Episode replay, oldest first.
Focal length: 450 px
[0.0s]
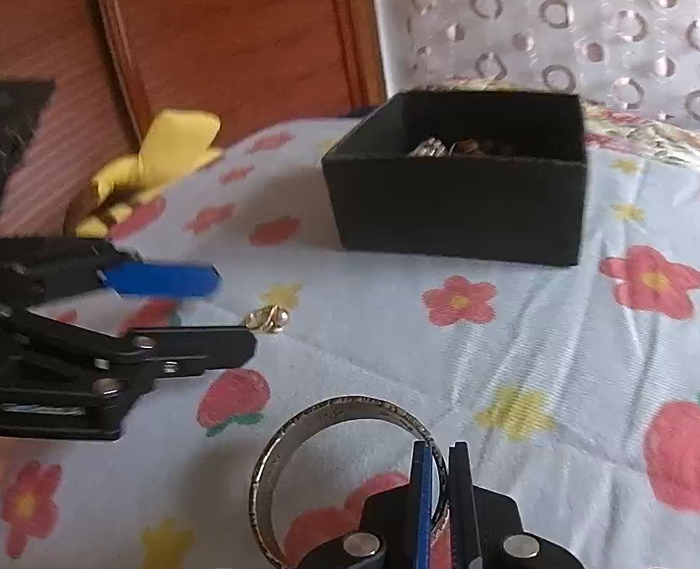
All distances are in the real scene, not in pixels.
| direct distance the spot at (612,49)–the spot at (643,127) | 825 mm. |
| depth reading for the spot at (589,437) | 131 mm. |
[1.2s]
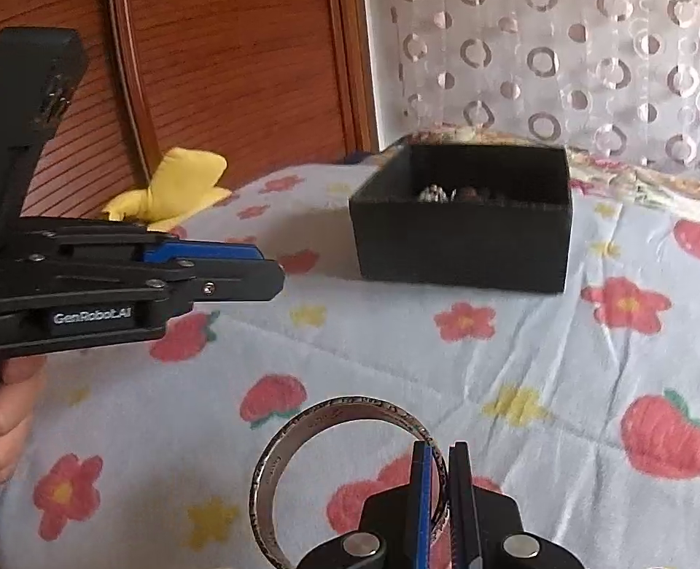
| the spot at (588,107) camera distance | 1722 mm. |
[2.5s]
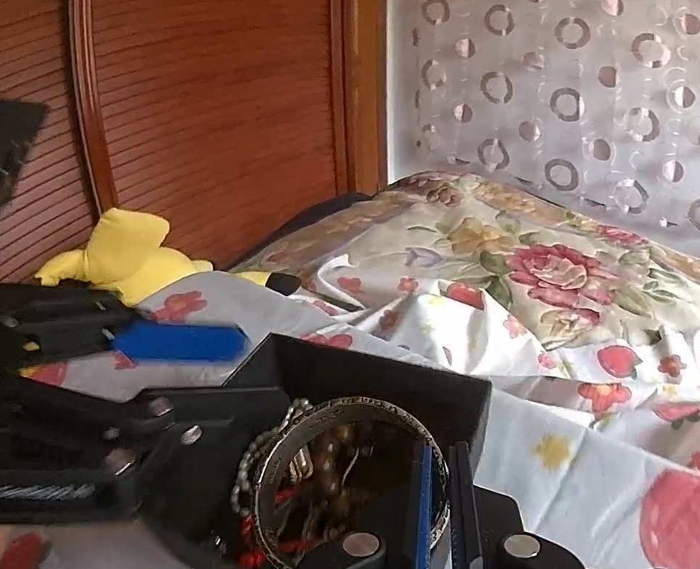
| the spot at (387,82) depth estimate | 2145 mm. |
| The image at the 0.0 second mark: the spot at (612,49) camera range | 1507 mm. |
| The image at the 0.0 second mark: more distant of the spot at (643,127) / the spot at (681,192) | The spot at (643,127). |
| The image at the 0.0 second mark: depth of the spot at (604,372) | 150 mm. |
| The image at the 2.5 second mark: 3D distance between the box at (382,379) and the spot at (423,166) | 2143 mm. |
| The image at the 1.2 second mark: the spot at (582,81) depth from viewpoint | 1678 mm. |
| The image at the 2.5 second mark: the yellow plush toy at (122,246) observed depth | 637 mm. |
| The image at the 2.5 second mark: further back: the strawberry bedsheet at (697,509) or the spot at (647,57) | The spot at (647,57). |
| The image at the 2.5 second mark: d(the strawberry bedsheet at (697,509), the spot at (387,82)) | 2296 mm. |
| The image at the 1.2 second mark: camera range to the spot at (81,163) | 775 mm. |
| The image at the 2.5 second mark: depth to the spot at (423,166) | 2238 mm. |
